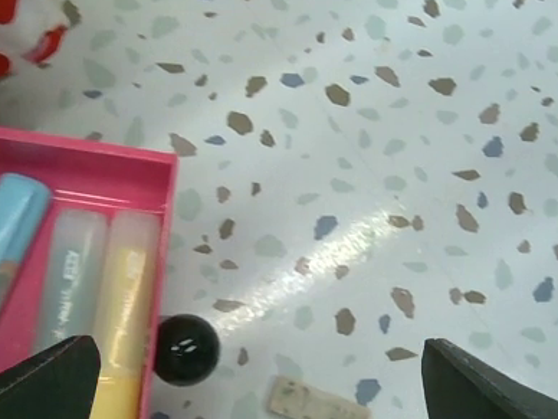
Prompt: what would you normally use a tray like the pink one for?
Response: holding and organizing small items

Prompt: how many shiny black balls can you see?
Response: one

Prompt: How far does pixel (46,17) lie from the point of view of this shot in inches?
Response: Around 9.9 inches.

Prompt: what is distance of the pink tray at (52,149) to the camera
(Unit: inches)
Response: I'd say 9.7 inches.

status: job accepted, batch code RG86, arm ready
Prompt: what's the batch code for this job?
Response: the batch code is RG86.

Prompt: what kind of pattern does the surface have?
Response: speckled, like terrazzo

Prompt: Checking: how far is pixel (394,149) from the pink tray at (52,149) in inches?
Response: Around 8.6 inches.

